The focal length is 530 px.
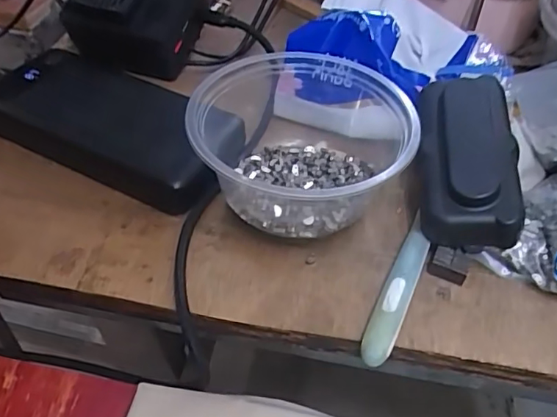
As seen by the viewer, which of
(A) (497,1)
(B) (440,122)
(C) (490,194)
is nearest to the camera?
(C) (490,194)

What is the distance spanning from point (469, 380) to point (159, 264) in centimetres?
18.1

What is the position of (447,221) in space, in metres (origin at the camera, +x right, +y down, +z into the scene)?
(0.084, 0.006, 0.261)

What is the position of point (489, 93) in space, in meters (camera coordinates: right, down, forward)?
(0.114, -0.062, 0.284)

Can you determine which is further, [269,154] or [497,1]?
[497,1]

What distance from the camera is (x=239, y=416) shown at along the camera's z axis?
0.25m

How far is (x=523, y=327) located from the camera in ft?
0.83

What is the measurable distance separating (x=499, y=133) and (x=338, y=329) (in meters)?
0.13

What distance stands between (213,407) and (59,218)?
0.13 meters

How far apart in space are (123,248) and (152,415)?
84 mm

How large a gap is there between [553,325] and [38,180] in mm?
287

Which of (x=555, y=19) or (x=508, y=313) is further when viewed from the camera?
(x=555, y=19)

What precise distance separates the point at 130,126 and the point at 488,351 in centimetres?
22.5

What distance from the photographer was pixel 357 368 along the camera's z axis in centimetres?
30.5

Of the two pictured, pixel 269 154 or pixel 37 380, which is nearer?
pixel 37 380

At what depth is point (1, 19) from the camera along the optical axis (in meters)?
0.50

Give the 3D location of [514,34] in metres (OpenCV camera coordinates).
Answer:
(0.168, -0.124, 0.374)

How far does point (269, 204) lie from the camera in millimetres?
275

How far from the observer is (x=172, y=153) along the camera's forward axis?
0.29 m

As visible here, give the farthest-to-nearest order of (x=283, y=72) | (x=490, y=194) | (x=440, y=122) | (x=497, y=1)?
(x=497, y=1) → (x=283, y=72) → (x=440, y=122) → (x=490, y=194)

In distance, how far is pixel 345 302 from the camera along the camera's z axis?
25.9cm

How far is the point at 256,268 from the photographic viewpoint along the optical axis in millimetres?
272

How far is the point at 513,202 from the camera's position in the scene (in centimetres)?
25.6
